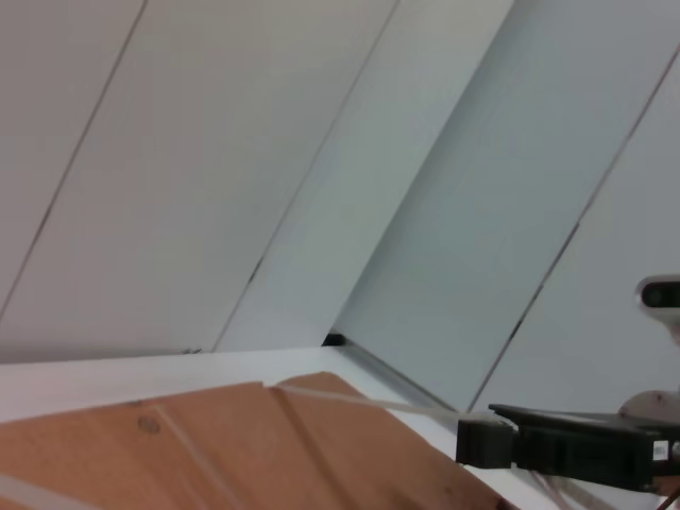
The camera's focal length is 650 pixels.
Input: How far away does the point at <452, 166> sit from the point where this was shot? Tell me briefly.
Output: About 126.3 centimetres from the camera.
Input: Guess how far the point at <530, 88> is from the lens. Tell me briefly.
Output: 118.0 centimetres from the camera.
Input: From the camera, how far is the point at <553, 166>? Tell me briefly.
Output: Estimated at 115.7 centimetres.
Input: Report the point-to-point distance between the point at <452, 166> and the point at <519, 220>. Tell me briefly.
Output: Looks like 17.1 centimetres.
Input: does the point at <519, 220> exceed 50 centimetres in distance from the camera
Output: Yes.
